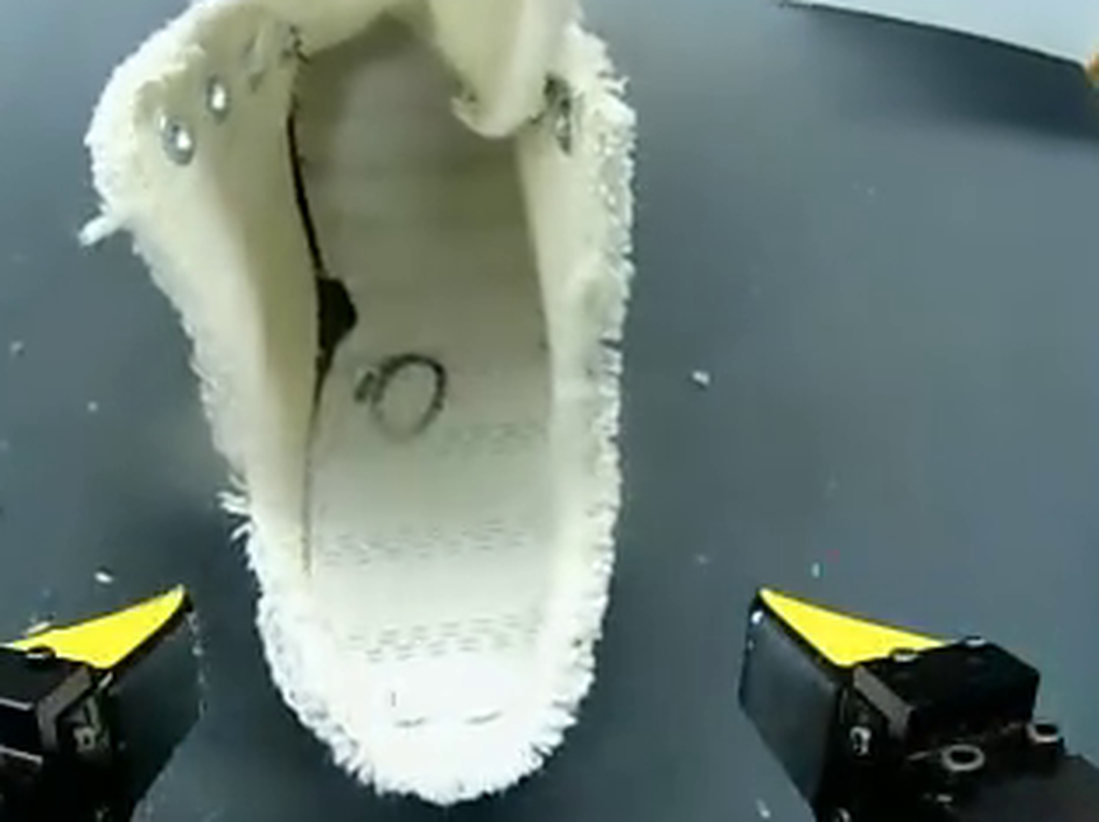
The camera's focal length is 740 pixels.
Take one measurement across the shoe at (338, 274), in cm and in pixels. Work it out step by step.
Physical size ≈ 8.4 cm
Edge pixels: (147, 267), (626, 285)
Size in pixels = √((626 - 147)² + (285 - 267)²) = 479 px
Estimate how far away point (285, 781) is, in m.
0.15
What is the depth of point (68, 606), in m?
0.16
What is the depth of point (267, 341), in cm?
14.9
